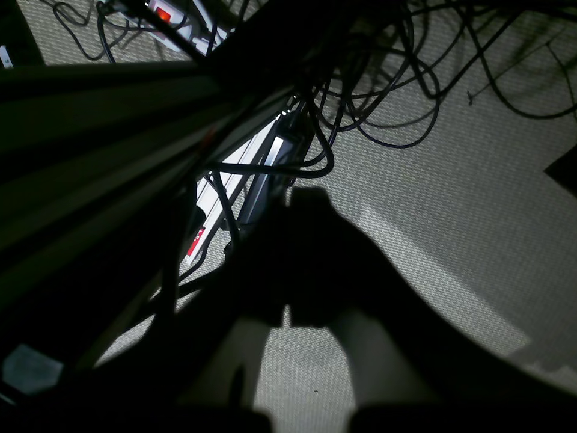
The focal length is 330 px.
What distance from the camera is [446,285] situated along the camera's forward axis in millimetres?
614

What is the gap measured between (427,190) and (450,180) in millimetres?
38

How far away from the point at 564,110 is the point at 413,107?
0.207m

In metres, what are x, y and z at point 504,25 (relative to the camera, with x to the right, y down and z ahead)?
(0.278, -0.245, 0.407)

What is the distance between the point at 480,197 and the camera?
522 mm

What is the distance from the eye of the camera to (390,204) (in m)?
0.556

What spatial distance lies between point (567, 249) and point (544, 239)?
0.153 ft

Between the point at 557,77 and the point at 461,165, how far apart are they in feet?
0.531

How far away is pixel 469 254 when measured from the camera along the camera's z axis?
574 millimetres

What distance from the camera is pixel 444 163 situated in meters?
0.506

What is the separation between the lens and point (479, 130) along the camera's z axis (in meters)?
0.474

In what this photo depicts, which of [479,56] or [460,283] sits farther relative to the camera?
[460,283]

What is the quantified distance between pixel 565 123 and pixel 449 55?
0.196 meters

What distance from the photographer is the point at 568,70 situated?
0.417m

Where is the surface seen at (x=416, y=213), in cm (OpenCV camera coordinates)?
(21.9, -0.5, 55.5)

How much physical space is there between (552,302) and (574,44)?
44.8 centimetres

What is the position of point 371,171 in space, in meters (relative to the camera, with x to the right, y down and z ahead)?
(0.137, -0.073, 0.533)

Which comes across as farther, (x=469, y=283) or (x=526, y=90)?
(x=469, y=283)

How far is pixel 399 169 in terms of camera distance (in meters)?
0.524

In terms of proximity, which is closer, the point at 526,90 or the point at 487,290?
the point at 526,90

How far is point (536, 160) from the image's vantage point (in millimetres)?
478
